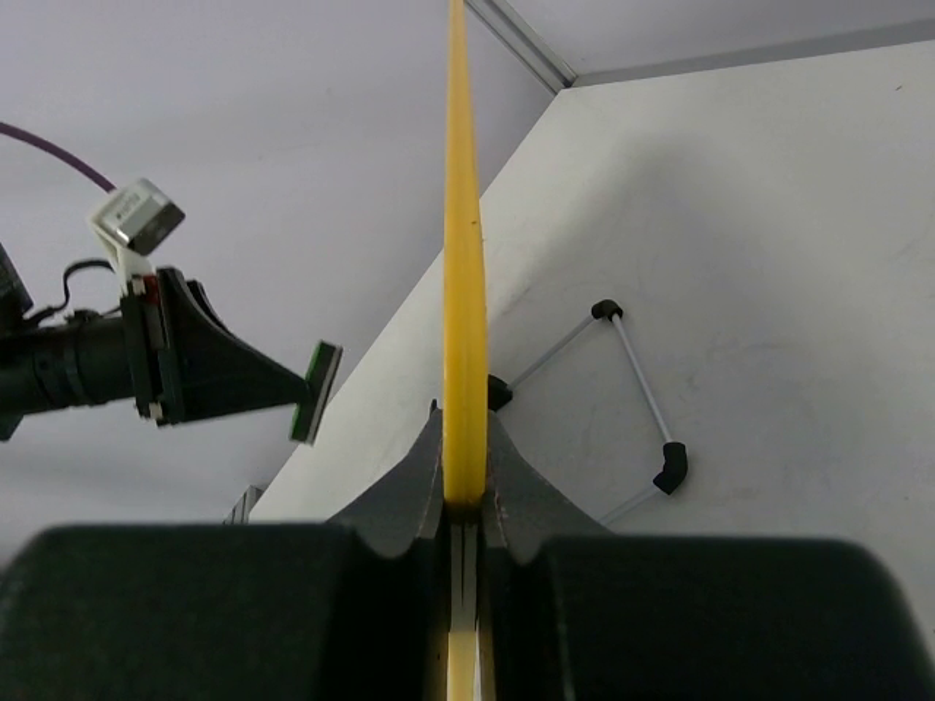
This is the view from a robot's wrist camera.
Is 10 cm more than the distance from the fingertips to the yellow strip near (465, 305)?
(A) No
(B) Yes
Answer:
(B)
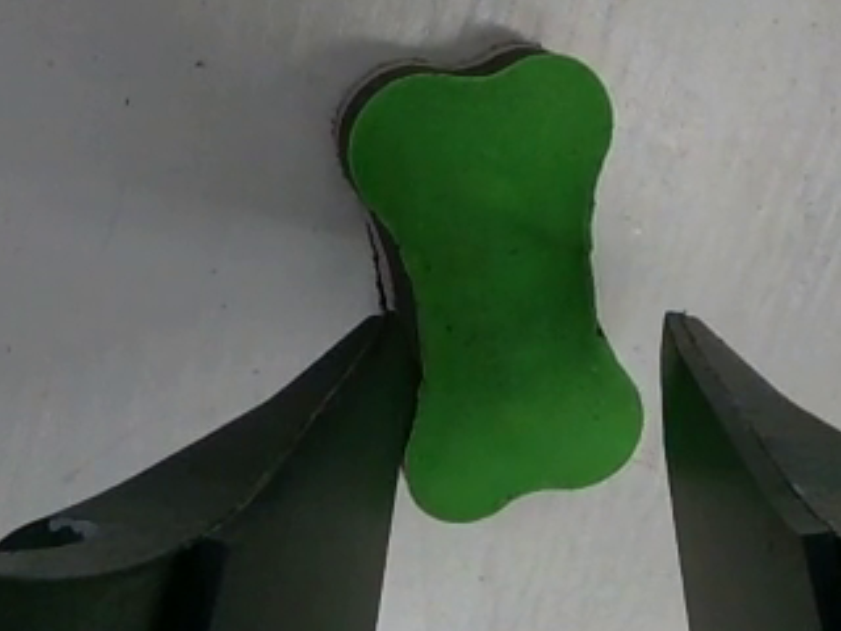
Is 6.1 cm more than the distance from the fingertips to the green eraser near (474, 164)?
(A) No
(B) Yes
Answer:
(B)
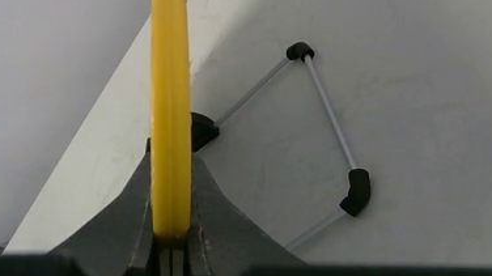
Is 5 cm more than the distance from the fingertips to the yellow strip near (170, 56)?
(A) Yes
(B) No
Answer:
(B)
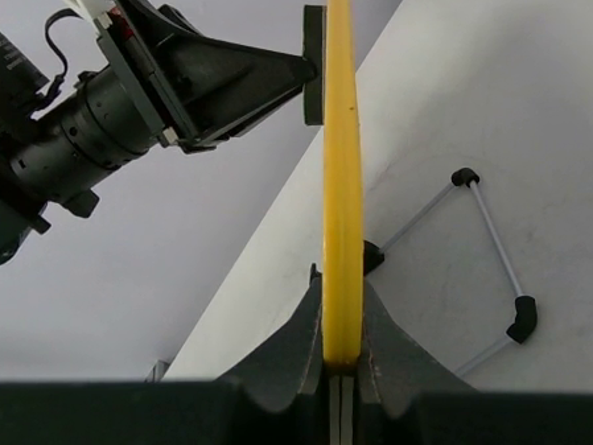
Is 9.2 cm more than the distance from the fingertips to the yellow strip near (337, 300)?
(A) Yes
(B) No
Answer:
(A)
